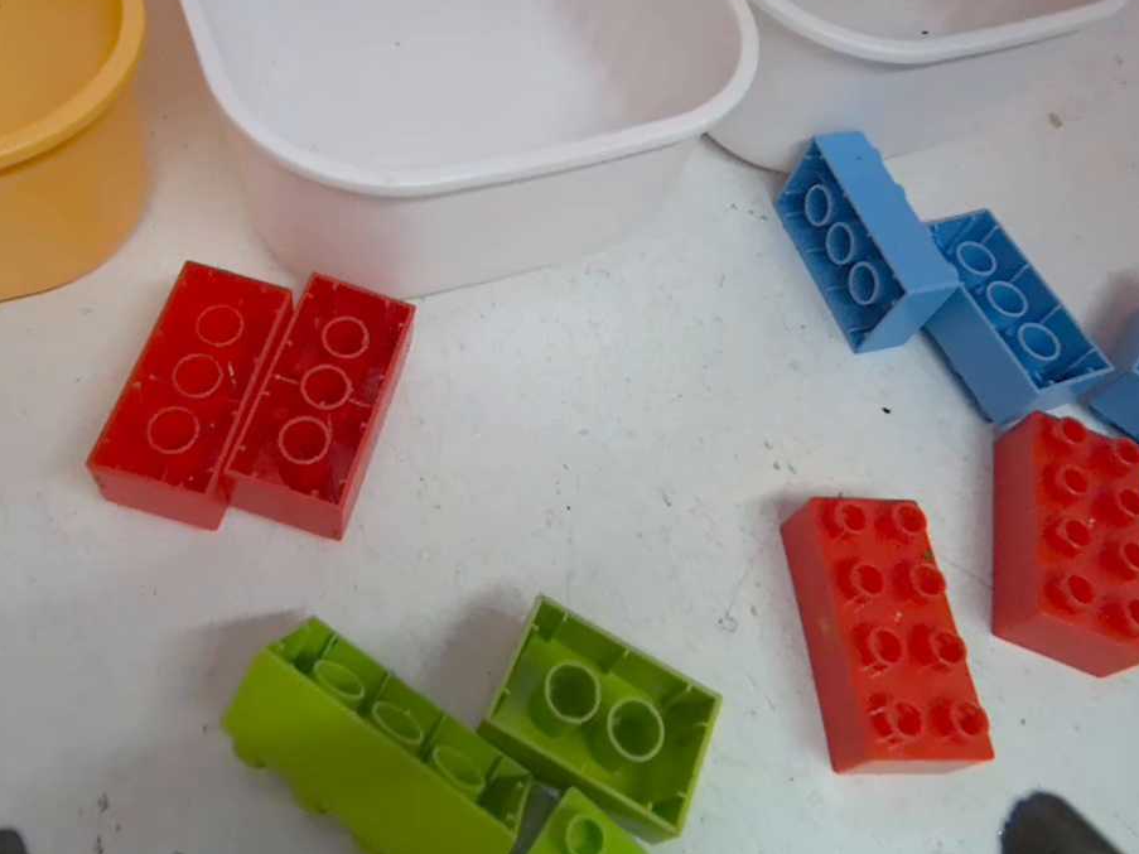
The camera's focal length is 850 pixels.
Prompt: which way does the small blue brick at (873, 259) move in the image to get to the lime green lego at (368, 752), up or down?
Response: down

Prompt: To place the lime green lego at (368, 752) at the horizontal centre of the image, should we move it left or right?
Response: right

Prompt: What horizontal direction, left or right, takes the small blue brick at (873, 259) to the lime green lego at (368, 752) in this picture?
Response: left

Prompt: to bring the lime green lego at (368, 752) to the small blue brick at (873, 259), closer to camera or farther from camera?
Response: farther

